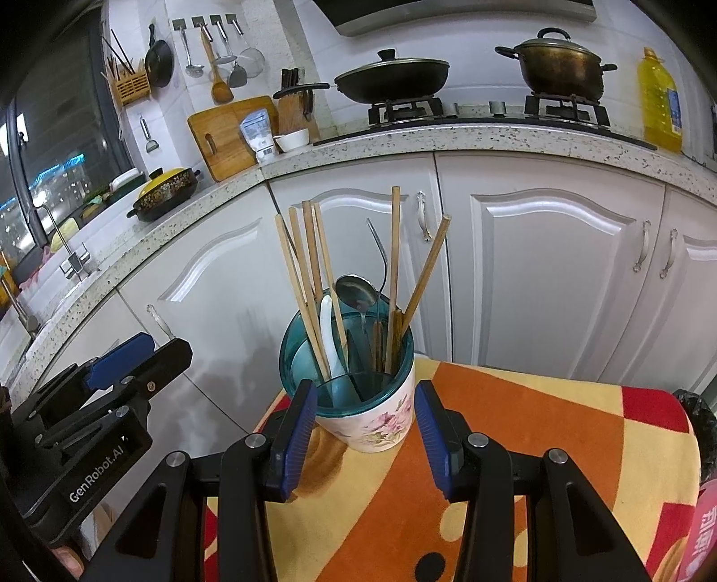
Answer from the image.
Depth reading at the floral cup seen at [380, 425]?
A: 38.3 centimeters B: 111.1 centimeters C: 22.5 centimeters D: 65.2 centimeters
C
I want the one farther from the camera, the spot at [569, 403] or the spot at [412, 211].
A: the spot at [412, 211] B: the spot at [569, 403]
A
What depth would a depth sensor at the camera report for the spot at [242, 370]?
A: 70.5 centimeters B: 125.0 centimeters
A
